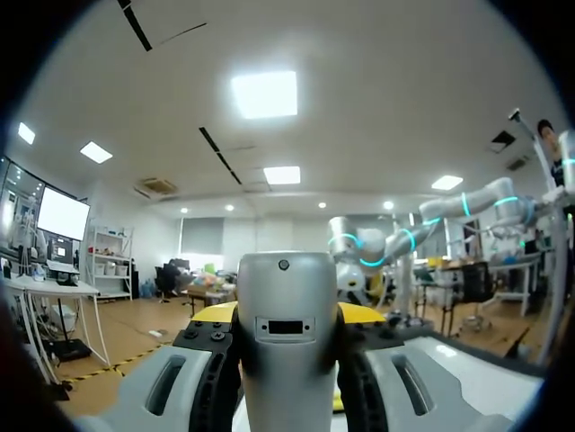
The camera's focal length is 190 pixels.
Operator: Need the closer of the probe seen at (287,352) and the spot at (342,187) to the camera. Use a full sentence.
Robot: Between the spot at (342,187) and the probe seen at (287,352), the nearer to the camera turns out to be the probe seen at (287,352).
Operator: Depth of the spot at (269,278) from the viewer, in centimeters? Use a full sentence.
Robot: Seen from the camera, the spot at (269,278) lies at a depth of 8.2 cm.
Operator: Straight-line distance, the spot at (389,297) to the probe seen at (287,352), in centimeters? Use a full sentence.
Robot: The actual distance between the spot at (389,297) and the probe seen at (287,352) is close to 479.8 cm.
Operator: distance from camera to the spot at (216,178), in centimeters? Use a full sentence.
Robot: The spot at (216,178) has a depth from the camera of 334.2 cm.
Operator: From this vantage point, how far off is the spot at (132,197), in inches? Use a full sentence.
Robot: The distance from the camera to the spot at (132,197) is 142.4 in.
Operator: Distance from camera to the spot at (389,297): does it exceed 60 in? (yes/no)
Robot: Yes.
